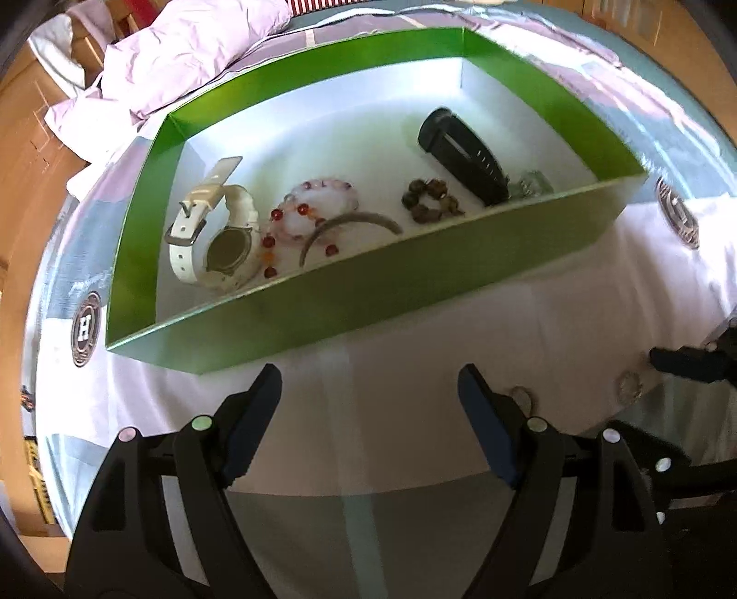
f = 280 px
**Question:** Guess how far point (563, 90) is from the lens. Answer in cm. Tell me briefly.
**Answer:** From where the picture was taken, point (563, 90) is about 11 centimetres away.

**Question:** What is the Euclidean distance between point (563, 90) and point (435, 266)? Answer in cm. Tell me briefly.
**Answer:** Point (435, 266) lies at a distance from point (563, 90) of about 15 centimetres.

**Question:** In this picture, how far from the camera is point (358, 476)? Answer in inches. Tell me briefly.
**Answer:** From where the picture was taken, point (358, 476) is about 5 inches away.

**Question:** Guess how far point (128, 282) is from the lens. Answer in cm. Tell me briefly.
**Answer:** Point (128, 282) appears at a camera distance of 11 centimetres.

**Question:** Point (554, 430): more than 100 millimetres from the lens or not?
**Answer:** no

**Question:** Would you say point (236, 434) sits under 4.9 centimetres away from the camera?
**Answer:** no

